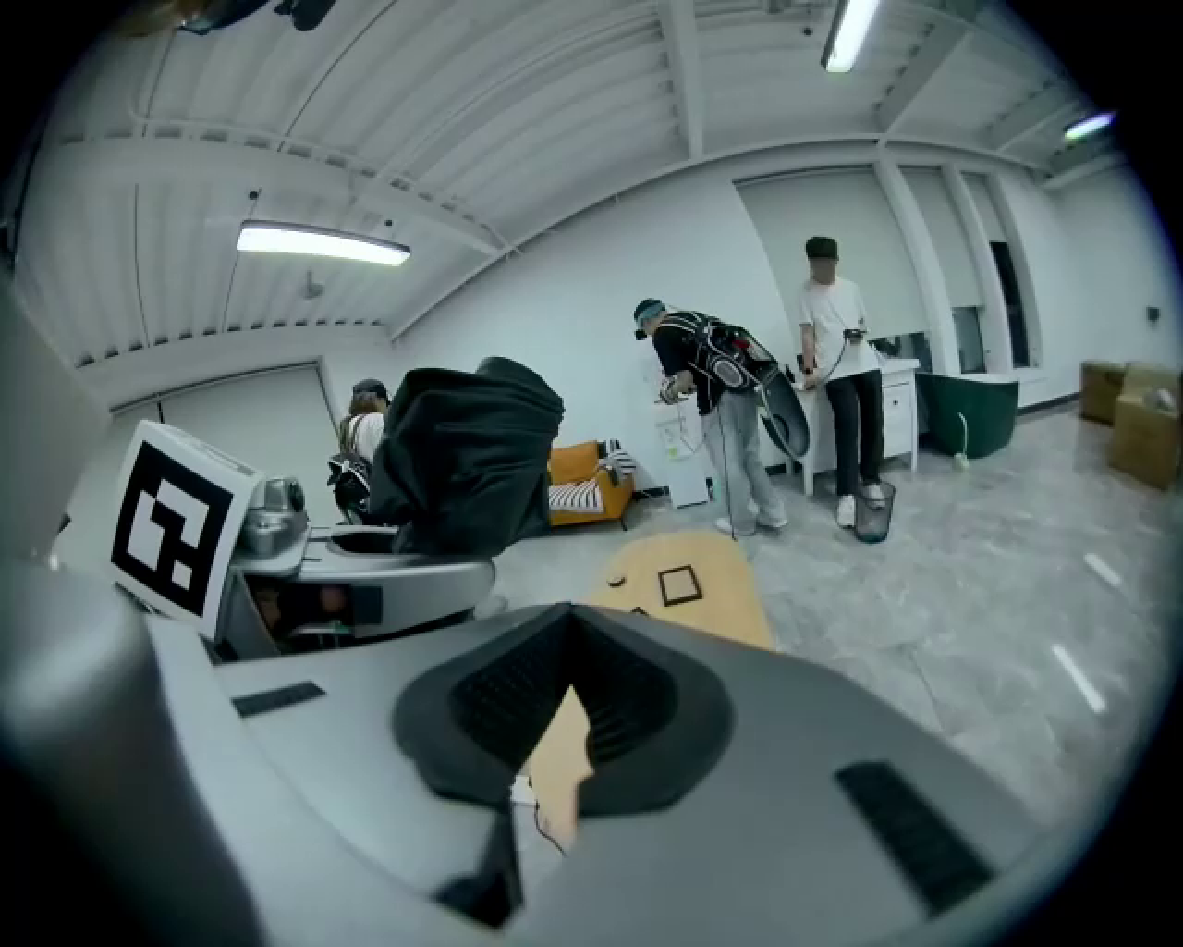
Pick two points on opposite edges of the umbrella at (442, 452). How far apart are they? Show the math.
Physical span ≈ 9.7 cm
Edge pixels: (381, 443), (545, 469)
Apparent span = √((545 - 381)² + (469 - 443)²) = 166 px
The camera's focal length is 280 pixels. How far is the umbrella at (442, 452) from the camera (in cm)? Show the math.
Depth = focal length × physical span / apparent span = 280 × 9.7 / 166 = 16.4 cm
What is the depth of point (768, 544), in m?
1.375
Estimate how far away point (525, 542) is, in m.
2.461
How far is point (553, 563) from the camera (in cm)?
198.6
